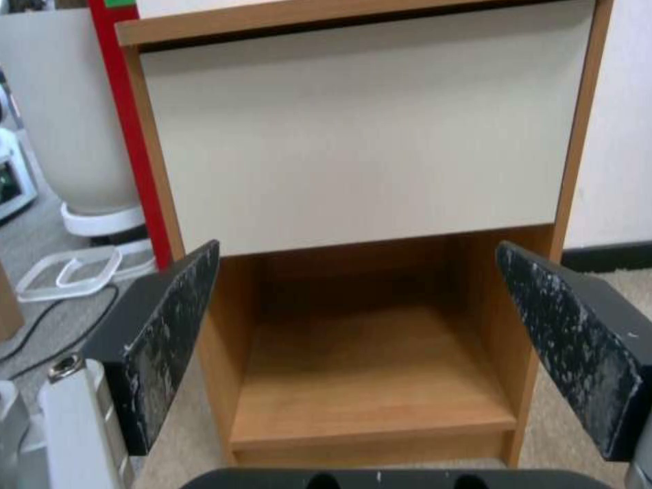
- Does the surface at (253, 219) or the surface at (147, 410) sit farther from the camera? Format: JSON
- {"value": "surface at (253, 219)"}
- Give me the range from the camera to the surface at (173, 121). I need it in inches. Format: JSON
- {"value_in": 11.1}
- What is the true 3D distance from the surface at (253, 219) to the surface at (24, 166), in inches? Format: JSON
- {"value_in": 57.8}
- So how far away from us is the surface at (201, 387) in this picture, in inches? Format: JSON
- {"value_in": 23.4}
- How far is the surface at (31, 219) from the surface at (173, 121), in inches? Format: JSON
- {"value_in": 53.1}
- Find the depth of the surface at (153, 400). I need it in inches. Format: JSON
- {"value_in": 3.2}
- Between the surface at (147, 410) and the surface at (153, 400), what's the distance, in inches? Format: JSON
- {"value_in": 0.1}
- how far away is the surface at (24, 166) from the camera in this shot
I need it in inches. Format: JSON
- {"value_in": 50.2}
